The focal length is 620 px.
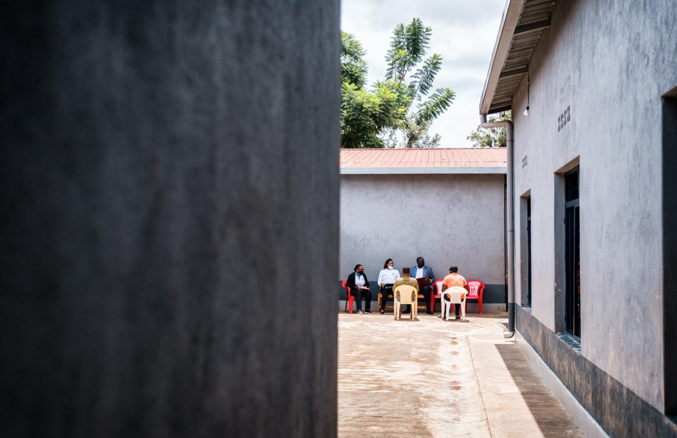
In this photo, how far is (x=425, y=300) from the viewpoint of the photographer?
15.7 metres

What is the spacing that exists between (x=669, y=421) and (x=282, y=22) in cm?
312

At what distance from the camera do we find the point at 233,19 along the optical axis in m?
0.67

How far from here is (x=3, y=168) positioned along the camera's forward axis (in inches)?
21.5

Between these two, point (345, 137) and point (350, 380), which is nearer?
point (350, 380)

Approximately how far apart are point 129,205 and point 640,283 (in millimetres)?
3583

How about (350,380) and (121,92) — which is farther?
(350,380)

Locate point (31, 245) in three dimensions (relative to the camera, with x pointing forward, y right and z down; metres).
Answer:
(0.55, -0.27, 0.02)

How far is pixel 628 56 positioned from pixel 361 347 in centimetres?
695

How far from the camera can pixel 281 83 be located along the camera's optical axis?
0.75m

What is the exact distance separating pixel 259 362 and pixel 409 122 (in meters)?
29.5

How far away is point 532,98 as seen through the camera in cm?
807

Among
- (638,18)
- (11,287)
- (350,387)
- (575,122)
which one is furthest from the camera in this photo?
(350,387)

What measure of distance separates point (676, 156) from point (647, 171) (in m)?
0.28

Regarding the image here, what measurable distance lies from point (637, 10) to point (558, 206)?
3.24 meters

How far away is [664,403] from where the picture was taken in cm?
314

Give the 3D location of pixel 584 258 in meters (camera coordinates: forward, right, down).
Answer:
(5.15, 2.03, 0.33)

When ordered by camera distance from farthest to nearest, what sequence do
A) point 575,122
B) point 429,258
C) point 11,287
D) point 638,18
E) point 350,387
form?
point 429,258 > point 350,387 > point 575,122 > point 638,18 > point 11,287

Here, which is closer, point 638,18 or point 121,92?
point 121,92

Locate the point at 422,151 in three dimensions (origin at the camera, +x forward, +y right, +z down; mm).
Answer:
(18781, 2512, -2016)

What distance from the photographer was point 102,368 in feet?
1.86

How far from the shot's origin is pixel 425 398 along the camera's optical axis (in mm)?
6562

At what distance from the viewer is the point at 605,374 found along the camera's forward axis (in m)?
4.36
